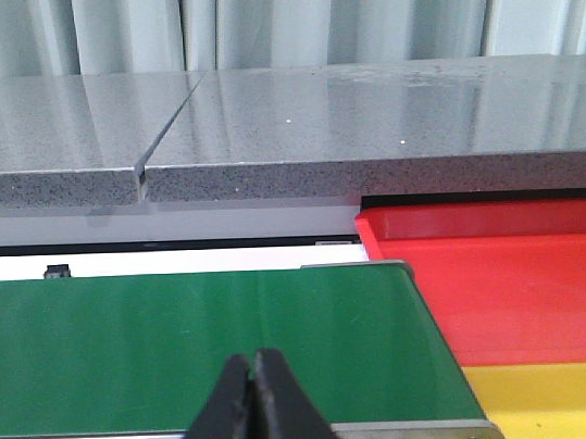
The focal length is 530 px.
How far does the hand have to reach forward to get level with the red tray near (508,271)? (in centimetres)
36.2 cm in the pointing direction.

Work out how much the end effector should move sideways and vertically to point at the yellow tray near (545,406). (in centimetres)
It needs 18.2 cm to the right and 14.1 cm down.

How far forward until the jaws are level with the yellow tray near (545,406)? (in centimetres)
18.5 cm more.

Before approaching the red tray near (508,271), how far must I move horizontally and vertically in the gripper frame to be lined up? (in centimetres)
Aligning the claw with the red tray near (508,271) in the gripper's frame takes 23.4 cm to the right and 12.3 cm down.

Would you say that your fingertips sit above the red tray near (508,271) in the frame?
No.

